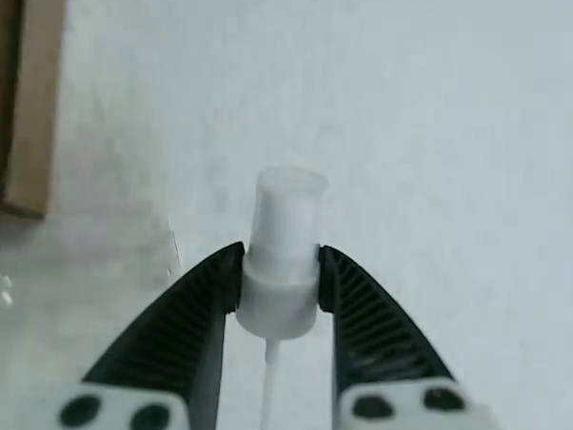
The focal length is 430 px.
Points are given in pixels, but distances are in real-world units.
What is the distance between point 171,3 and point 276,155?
103 mm

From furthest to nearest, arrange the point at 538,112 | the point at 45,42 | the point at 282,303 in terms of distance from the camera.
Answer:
1. the point at 538,112
2. the point at 45,42
3. the point at 282,303

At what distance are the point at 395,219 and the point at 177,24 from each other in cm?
16.8

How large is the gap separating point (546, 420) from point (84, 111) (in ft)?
1.061

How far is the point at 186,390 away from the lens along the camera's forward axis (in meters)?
0.083

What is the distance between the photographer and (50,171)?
0.228 m

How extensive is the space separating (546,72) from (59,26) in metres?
0.294

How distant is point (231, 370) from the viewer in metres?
0.235

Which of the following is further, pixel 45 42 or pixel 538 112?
pixel 538 112

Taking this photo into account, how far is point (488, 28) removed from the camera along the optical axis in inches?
10.87

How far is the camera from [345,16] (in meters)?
0.260

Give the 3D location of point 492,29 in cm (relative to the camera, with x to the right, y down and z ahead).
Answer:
(13.4, -12.0, 27.7)

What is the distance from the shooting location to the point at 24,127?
20.4 cm

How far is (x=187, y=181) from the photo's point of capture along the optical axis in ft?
0.789

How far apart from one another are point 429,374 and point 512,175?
22.6 cm

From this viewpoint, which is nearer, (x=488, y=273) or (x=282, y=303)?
(x=282, y=303)

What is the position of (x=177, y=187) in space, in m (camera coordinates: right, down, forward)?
(-0.060, -0.015, 0.239)

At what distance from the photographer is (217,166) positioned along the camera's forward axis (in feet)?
0.798

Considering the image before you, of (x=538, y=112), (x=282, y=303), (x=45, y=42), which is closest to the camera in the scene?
(x=282, y=303)

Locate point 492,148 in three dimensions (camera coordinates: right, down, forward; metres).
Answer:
(0.132, -0.042, 0.271)

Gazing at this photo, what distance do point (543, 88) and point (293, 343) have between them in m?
0.231

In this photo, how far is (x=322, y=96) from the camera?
0.256m
